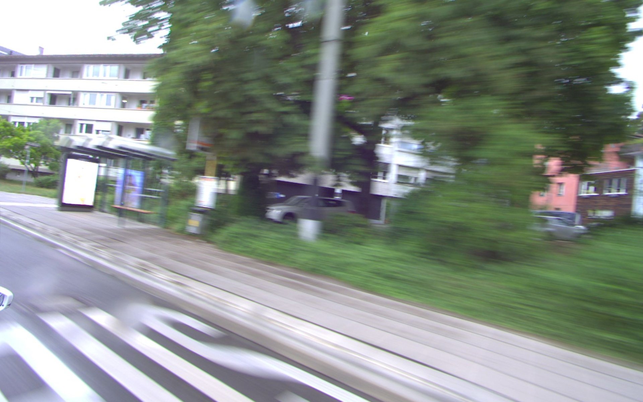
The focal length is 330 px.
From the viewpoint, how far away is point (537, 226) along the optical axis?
22.0 feet

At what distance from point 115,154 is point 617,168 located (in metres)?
51.1

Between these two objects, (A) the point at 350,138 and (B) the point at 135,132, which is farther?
(B) the point at 135,132

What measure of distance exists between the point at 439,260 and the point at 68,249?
26.6 ft

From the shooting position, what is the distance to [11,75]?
3843 cm

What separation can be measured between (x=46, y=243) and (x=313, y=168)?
6765 mm

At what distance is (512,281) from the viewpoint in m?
5.61

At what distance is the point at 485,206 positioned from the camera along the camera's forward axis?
627 cm

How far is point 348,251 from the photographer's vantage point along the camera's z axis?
7.72m

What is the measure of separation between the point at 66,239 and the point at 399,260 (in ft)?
25.2

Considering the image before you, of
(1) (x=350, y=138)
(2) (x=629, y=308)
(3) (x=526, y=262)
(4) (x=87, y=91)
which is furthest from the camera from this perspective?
(4) (x=87, y=91)

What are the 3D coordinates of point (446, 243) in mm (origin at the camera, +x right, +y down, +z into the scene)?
(2641, 688, 7047)

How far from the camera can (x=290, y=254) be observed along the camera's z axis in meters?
7.98

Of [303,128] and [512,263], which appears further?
[303,128]

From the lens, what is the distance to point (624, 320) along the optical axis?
447cm

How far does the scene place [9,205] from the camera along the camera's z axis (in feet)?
41.2

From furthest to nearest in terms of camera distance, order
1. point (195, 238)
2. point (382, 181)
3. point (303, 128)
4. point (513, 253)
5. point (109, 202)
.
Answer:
point (382, 181), point (109, 202), point (195, 238), point (303, 128), point (513, 253)

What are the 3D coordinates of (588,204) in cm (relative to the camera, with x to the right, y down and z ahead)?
(3301, -69, 4106)

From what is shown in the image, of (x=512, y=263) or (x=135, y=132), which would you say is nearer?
(x=512, y=263)

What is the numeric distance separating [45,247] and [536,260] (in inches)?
406

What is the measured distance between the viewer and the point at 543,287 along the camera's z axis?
545 cm

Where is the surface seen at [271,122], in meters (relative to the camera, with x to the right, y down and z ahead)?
(-1.32, -2.14, 8.41)

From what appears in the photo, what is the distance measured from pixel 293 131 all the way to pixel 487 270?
6.25m
